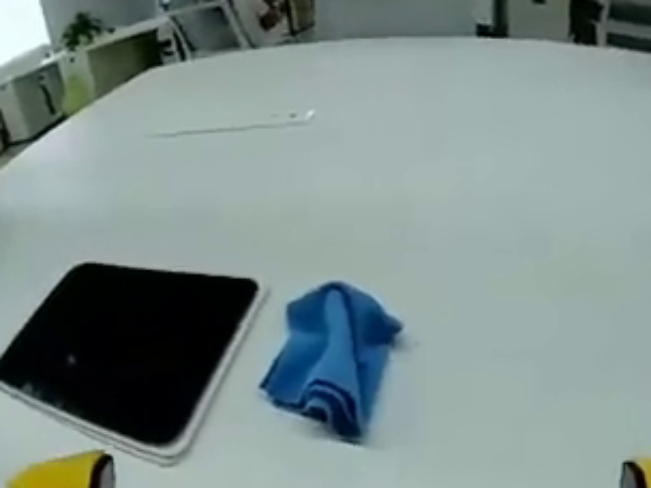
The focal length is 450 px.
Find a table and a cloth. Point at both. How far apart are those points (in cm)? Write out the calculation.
Table: pixel (555, 279), depth ≈ 32.4 cm
Cloth: pixel (335, 354), depth ≈ 26.2 cm
Offset in the image plane ≈ 17.5 cm
Depth offset = 32.4 - 26.2 = 6.2 cm
Straight-line distance = sqrt(offset in the image plane^2 + depth offset^2) = sqrt(17.5^2 + 6.2^2) = 18.6 cm
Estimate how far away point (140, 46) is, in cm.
348.0
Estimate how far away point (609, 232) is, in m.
0.358
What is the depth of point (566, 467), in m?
0.211
